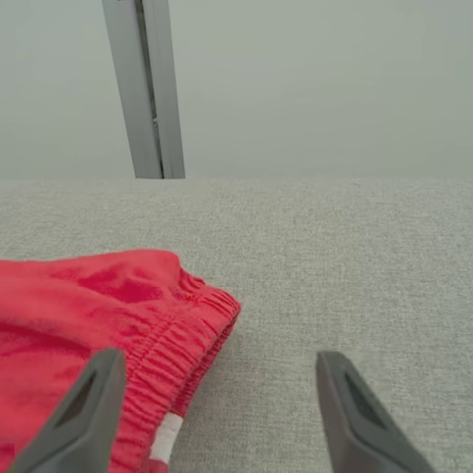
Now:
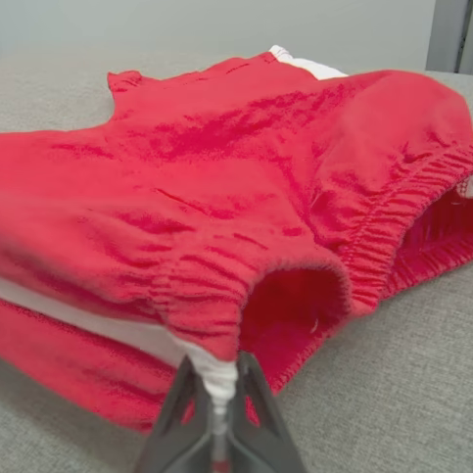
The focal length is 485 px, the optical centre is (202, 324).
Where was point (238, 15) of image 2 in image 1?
out of view
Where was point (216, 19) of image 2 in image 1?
out of view
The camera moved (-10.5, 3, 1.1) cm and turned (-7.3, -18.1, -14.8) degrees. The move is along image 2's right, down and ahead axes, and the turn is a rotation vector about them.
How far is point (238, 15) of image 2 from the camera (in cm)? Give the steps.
Same point in image 1: out of view, so can't triangulate
Depth: about 70.7 cm
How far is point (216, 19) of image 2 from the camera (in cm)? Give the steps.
Same point in image 1: out of view, so can't triangulate
Depth: about 72.8 cm
